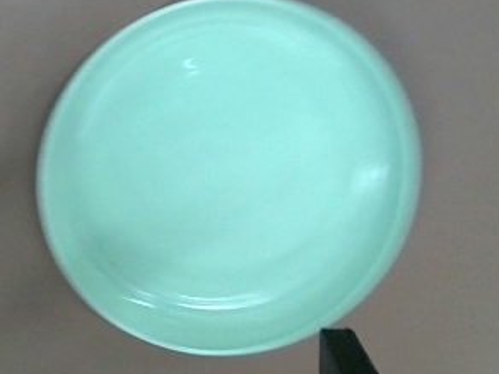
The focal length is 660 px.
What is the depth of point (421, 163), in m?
0.38
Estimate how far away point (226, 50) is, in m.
0.35
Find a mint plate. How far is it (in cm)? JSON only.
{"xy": [231, 173], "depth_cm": 36.7}
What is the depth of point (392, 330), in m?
0.40
